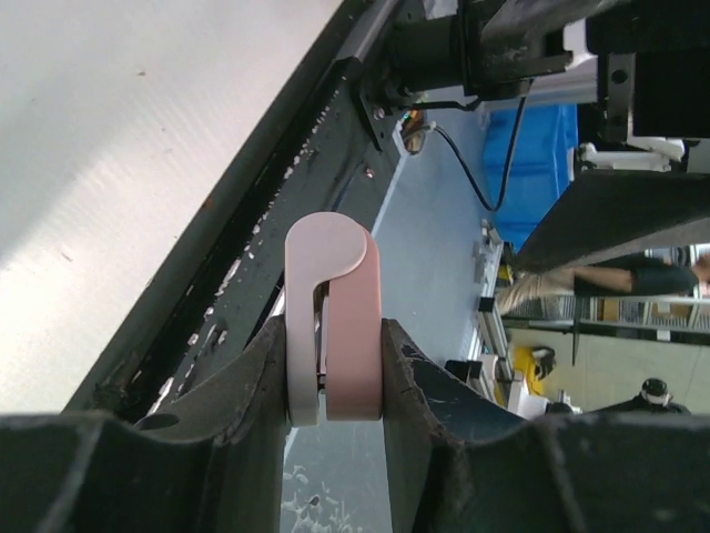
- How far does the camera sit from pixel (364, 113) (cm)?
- 41.3 centimeters.
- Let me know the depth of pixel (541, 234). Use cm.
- 19.0 centimeters.
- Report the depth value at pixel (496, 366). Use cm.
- 90.3 centimeters.
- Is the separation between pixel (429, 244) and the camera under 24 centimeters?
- No.
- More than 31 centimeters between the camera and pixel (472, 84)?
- Yes.
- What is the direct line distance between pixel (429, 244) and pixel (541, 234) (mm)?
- 408 millimeters.
